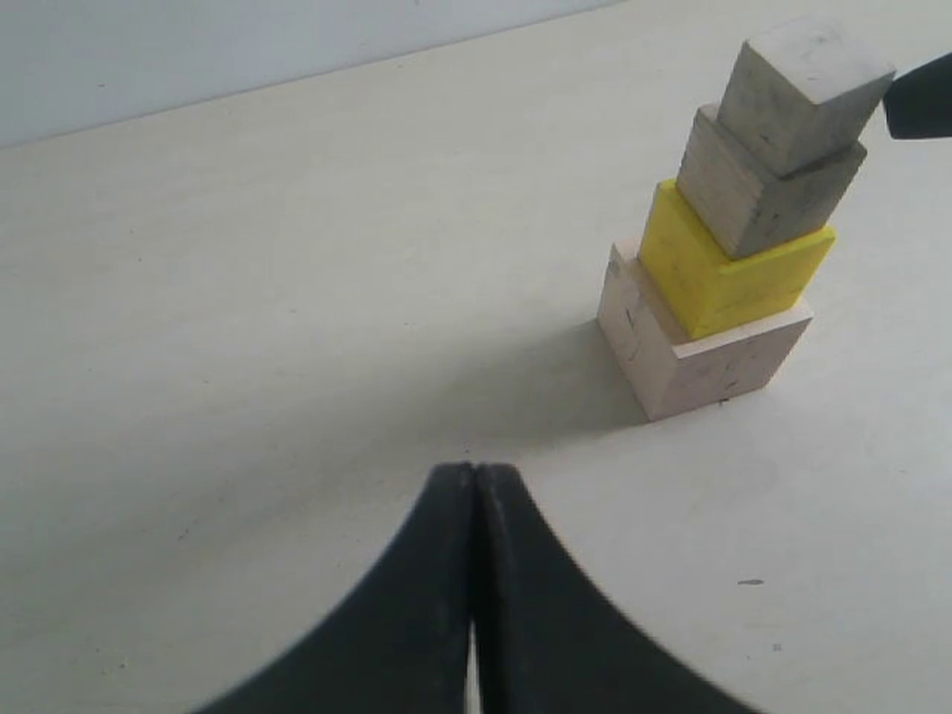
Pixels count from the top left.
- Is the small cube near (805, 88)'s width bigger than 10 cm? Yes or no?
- no
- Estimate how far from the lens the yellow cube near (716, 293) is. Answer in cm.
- 34.2 cm
